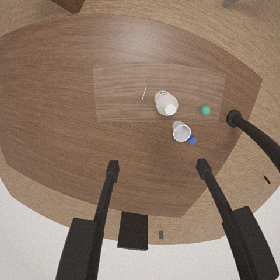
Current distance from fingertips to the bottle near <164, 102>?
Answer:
27.4cm
